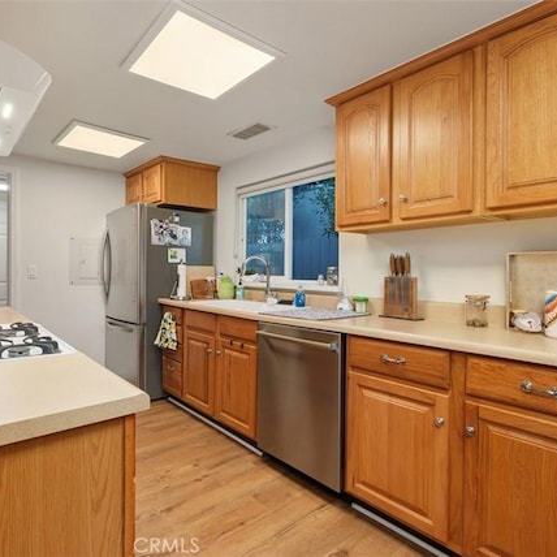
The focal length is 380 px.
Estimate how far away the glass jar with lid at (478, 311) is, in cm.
181.0
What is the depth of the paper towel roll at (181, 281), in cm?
343.8
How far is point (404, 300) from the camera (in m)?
2.053
